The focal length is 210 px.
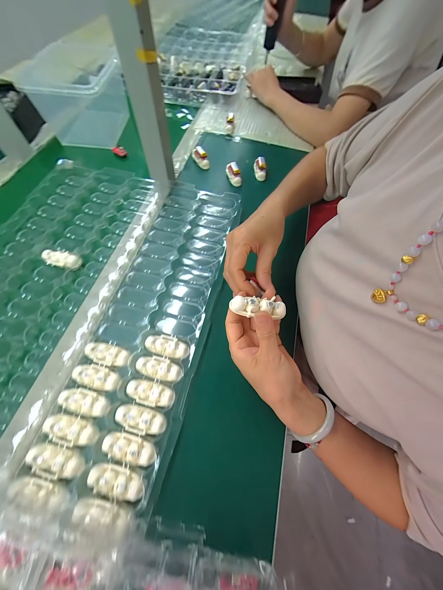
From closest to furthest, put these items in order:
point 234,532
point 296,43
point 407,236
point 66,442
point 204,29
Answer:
point 407,236 → point 234,532 → point 66,442 → point 296,43 → point 204,29

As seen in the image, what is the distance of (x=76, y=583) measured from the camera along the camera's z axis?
0.559 ft

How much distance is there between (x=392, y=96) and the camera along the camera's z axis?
51.2 centimetres

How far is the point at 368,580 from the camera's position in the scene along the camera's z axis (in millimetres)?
726

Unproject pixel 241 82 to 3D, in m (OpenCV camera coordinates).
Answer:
(0.060, -0.630, 0.611)

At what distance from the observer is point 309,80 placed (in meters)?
0.634

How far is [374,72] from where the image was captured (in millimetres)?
434

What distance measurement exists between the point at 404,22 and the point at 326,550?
149.3cm

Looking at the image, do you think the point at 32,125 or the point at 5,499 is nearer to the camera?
the point at 5,499

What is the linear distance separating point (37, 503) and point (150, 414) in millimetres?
131

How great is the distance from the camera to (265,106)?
60.6 centimetres

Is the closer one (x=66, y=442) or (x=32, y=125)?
(x=66, y=442)

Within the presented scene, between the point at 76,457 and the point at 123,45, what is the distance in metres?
0.514

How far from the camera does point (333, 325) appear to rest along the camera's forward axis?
23.2cm

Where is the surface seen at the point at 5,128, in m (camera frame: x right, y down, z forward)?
(-0.449, -0.346, 0.429)

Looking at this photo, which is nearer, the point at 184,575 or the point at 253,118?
the point at 184,575

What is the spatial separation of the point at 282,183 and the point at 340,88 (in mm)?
528

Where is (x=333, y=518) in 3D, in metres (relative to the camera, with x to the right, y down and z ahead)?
(0.453, 0.905, 0.836)

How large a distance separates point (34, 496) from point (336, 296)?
0.389 m

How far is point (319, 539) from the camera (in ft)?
2.562

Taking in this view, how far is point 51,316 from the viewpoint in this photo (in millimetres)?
308

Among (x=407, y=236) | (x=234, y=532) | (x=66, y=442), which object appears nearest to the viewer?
(x=407, y=236)

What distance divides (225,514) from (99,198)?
21.85 inches
